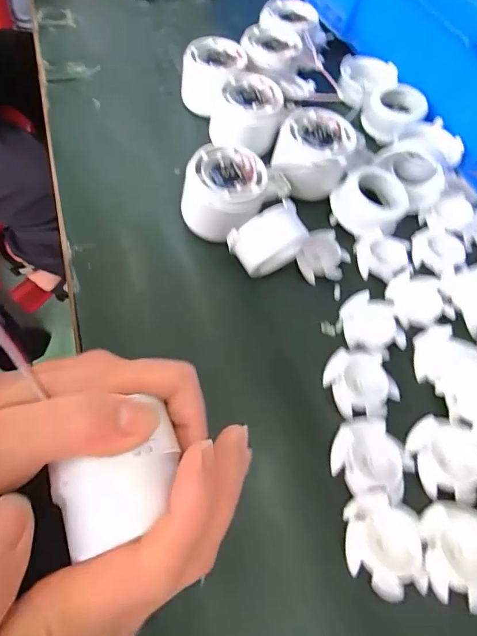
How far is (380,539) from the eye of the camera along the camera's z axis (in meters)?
0.27

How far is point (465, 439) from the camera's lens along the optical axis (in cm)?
29.2

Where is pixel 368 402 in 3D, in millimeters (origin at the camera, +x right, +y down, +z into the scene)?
(73, 44, 294)

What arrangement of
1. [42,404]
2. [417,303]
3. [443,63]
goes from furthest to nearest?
1. [443,63]
2. [417,303]
3. [42,404]

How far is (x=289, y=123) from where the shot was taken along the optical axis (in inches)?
13.07

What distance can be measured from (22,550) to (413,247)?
31.8 cm

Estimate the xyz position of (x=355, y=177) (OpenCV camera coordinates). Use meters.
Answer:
(0.089, -0.117, 0.345)

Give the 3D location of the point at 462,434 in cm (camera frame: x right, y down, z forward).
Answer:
(12.4, 5.9, 29.5)

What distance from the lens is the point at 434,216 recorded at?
1.189 ft

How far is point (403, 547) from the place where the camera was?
0.868 feet

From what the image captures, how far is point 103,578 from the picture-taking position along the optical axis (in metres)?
0.16

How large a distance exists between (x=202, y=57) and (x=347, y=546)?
0.37 m

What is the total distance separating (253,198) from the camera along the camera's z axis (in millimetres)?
290

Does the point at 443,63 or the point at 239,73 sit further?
the point at 443,63

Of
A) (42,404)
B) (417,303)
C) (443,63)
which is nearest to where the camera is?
(42,404)

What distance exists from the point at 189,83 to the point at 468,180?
25.5cm

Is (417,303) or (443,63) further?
(443,63)

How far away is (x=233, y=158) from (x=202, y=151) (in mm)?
23

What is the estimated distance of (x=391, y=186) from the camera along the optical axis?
0.35m

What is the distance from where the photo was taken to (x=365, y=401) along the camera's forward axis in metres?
0.29

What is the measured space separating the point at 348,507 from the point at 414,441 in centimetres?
5.6

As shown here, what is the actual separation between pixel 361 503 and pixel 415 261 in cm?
18.0
